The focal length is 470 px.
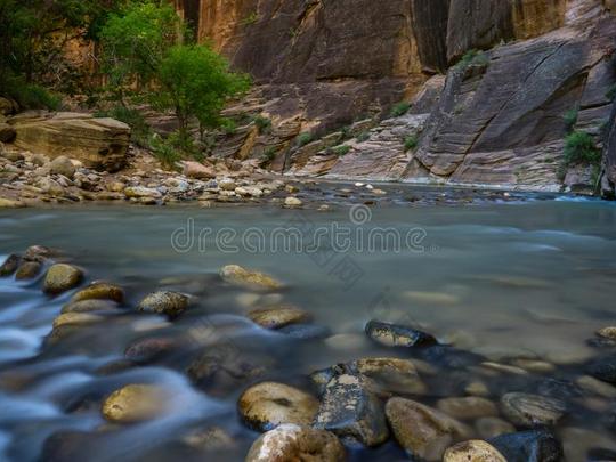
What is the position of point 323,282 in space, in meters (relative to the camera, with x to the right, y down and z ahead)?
(0.10, 0.32, 2.95)

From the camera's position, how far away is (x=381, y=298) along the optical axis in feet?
8.54

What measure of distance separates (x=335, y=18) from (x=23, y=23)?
19.8 meters

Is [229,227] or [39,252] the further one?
[229,227]

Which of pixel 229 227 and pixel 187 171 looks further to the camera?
pixel 187 171

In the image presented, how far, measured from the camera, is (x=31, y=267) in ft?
9.46

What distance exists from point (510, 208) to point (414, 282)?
18.8 ft

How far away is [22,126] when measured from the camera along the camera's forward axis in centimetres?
984

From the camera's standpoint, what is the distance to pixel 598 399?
1450 millimetres

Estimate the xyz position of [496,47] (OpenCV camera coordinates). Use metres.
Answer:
(6.96, -6.77, 17.22)

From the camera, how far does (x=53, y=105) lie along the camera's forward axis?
12908 millimetres

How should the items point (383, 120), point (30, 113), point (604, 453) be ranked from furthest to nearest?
point (383, 120) > point (30, 113) > point (604, 453)

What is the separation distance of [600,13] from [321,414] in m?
16.9

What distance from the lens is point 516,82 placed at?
48.7 ft

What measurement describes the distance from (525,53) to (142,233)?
15.0 meters

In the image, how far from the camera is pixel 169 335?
6.43 ft

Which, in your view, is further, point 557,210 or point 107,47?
point 107,47

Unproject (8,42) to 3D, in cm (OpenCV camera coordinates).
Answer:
(-778, -489, 1218)

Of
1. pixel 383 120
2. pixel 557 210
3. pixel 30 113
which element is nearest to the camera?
pixel 557 210

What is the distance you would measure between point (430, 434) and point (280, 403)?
17.4 inches

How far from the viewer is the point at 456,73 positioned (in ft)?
58.6

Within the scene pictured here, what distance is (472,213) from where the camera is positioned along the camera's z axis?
23.3 feet

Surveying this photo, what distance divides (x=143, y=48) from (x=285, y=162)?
10.1 meters
